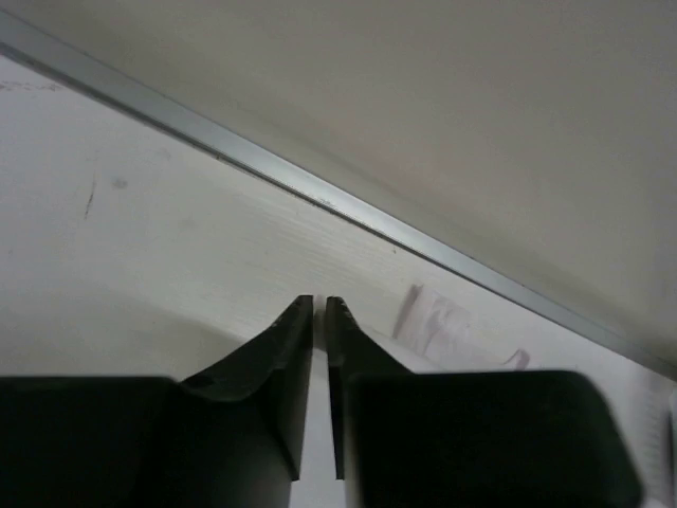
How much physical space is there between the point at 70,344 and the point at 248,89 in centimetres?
19.8

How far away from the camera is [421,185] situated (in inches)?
13.15

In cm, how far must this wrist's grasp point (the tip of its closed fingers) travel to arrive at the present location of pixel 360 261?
19.4

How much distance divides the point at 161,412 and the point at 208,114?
301mm

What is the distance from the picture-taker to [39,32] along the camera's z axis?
267 mm

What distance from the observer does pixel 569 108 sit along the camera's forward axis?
0.285 m

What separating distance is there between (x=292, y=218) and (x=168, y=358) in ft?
0.438

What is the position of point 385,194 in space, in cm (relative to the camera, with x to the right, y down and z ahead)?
(4.6, -5.5, 34.6)

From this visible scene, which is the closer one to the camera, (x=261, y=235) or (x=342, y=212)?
(x=261, y=235)

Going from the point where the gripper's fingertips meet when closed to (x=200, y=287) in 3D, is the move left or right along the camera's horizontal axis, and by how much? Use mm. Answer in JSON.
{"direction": "left", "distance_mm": 83}

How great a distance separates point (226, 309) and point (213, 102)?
14.8 cm

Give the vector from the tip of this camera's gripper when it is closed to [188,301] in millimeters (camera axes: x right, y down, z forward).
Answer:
(-89, 11, 123)

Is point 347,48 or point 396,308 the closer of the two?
point 347,48

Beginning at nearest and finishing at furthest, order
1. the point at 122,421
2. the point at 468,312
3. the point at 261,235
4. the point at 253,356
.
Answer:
the point at 122,421 → the point at 253,356 → the point at 261,235 → the point at 468,312

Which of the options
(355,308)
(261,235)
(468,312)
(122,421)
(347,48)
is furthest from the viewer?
(468,312)

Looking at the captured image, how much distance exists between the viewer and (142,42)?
267 millimetres

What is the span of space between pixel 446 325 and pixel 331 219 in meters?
0.142

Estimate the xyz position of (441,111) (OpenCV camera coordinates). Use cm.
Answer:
(7.8, -10.4, 28.9)

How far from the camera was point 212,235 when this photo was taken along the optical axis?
28.8 cm

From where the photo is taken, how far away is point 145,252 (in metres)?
0.266

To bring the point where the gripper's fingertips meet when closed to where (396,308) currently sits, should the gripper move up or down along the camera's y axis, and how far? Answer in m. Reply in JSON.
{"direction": "down", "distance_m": 0.024}

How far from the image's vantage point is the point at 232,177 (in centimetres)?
30.4

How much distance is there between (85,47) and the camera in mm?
274

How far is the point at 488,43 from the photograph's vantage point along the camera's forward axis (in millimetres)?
266

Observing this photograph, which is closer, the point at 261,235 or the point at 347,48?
the point at 347,48

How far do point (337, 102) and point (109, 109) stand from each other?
6.07 inches

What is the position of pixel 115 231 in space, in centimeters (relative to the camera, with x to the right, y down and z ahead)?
(-13.6, -1.8, 26.0)
